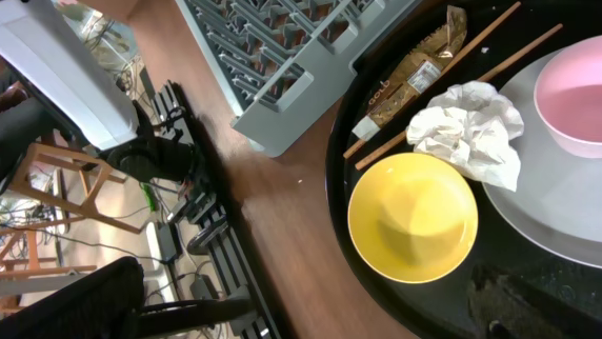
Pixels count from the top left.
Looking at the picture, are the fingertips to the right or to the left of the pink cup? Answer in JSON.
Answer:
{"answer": "left"}
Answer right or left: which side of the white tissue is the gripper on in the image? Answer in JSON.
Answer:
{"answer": "left"}
